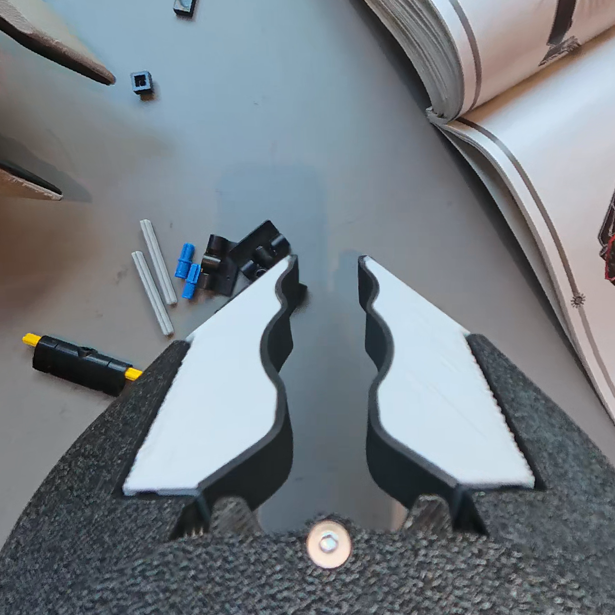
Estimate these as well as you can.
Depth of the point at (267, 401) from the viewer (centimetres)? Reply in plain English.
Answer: Relative to the camera, the point at (267, 401) sits at a depth of 7.9 centimetres.
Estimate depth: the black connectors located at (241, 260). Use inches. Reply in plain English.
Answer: In this image, the depth of the black connectors located at (241, 260) is roughly 6.7 inches.
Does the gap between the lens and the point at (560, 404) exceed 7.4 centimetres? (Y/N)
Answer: Y
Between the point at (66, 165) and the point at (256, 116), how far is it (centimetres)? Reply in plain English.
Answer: In the real scene, the point at (256, 116) and the point at (66, 165) are separated by 9.0 centimetres, point to point.
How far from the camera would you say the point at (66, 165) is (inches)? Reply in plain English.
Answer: The depth of the point at (66, 165) is 7.1 inches.
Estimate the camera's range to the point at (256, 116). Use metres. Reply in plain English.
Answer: The point at (256, 116) sits 0.174 metres from the camera.
